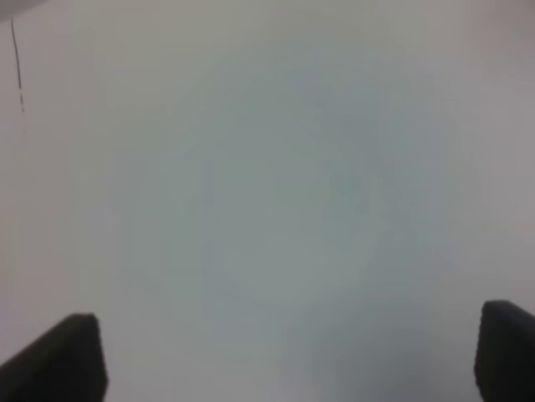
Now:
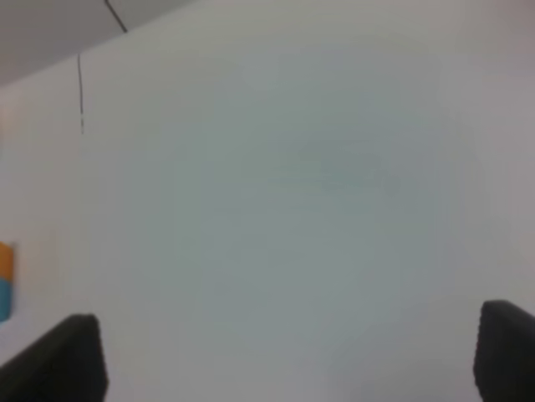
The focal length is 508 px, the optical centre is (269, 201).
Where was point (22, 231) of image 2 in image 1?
out of view
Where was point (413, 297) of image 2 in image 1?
[387, 268]
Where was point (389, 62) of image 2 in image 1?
[358, 14]
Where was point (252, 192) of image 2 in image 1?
[219, 160]
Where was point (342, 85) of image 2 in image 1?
[310, 40]
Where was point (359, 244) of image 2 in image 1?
[331, 215]
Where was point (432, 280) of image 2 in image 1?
[406, 250]
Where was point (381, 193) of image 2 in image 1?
[353, 159]
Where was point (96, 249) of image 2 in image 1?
[57, 226]
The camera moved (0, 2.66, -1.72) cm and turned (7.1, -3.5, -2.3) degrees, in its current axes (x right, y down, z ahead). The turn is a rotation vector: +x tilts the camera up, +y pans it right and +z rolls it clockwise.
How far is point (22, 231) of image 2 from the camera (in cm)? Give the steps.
In image 1: out of view, so can't triangulate
Depth ≈ 49.6 cm
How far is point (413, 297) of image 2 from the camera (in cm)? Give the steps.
In image 1: (387, 268)
Lens distortion: small
With the camera's turn undone = (387, 268) rotated by (-7.1, 3.5, 2.3) degrees = (419, 341)
Shift in y = 341 - 297 = 44 px
Pixels from centre = 341 - 201 = 140 px
Depth = (focal length · move down - pixels from centre · move ahead) / shift = (508 · 2.66 - 140 · (-1.72)) / 44 = (1351.28 - (-240.8)) / 44 = 1592.08 / 44 = 36.2 cm
